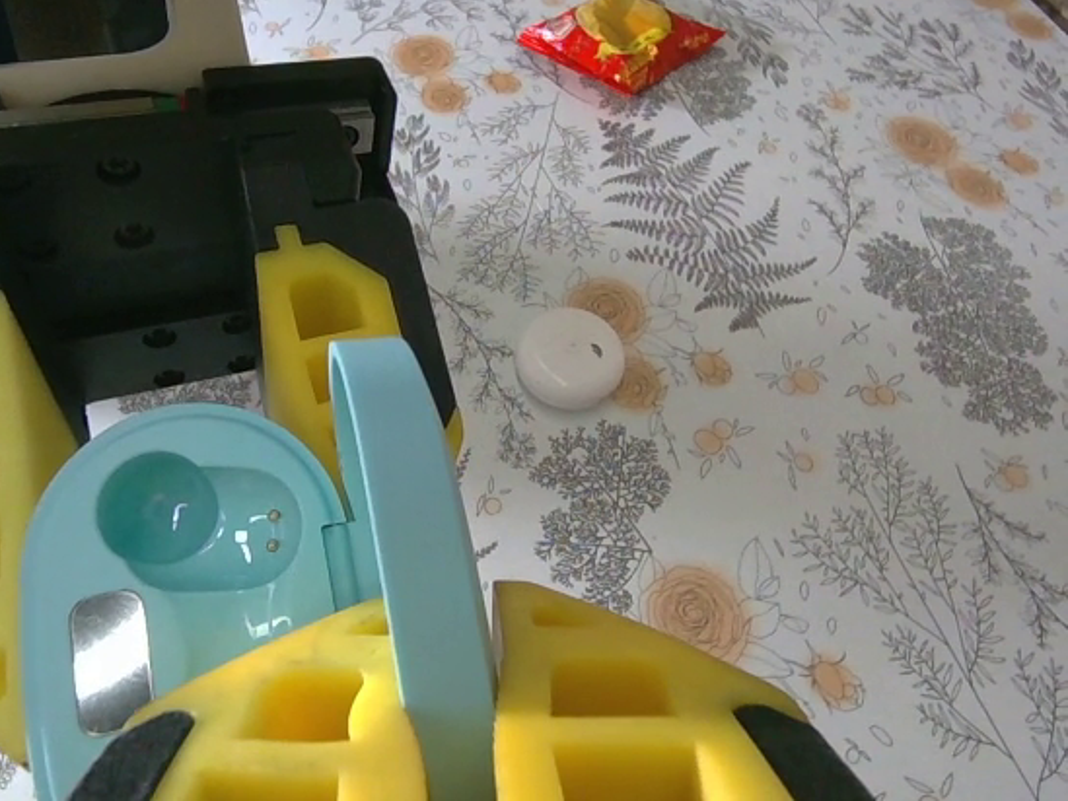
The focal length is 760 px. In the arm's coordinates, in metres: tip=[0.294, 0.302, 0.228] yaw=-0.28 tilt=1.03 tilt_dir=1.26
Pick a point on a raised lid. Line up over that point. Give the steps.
Raised lid: at (407, 510)
Going straight down, the gripper lands at: (460, 623)
Gap right in the picture ≈ -0.006 m
Gap up in the picture ≈ 0.002 m
Picture right, in the arm's axes = (cos(yaw), sin(yaw)) = (cos(-0.28), sin(-0.28)) = (0.961, -0.276)
Picture up, in the arm's axes = (-sin(yaw), cos(yaw)) = (0.276, 0.961)
Move = gap right * picture right + gap up * picture up = -0.006 * (0.961, -0.276) + 0.002 * (0.276, 0.961) = (-0.005, 0.004) m
Target = tip + move = (0.294, 0.302) + (-0.005, 0.004) = (0.289, 0.306) m
Distance to move = sqrt((-0.005)^2 + 0.004^2) = 0.006 m
Lined up to begin with (within 0.02 m)? 0.006 < 0.02, so yes
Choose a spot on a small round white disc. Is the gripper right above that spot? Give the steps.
Small round white disc: at (572, 356)
Going straight down, the gripper lands at: (460, 623)
Gap right in the picture ≈ 0.063 m
Gap up in the picture ≈ 0.158 m
Picture right, in the arm's axes = (cos(yaw), sin(yaw)) = (cos(-0.28), sin(-0.28)) = (0.961, -0.276)
Picture up, in the arm's axes = (-sin(yaw), cos(yaw)) = (0.276, 0.961)
Move = gap right * picture right + gap up * picture up = 0.063 * (0.961, -0.276) + 0.158 * (0.276, 0.961) = (0.104, 0.134) m
Target = tip + move = (0.294, 0.302) + (0.104, 0.134) = (0.398, 0.436) m
Distance to move = sqrt(0.104^2 + 0.134^2) = 0.170 m
Lined up (within 0.02 m)? 0.170 >= 0.02, so no
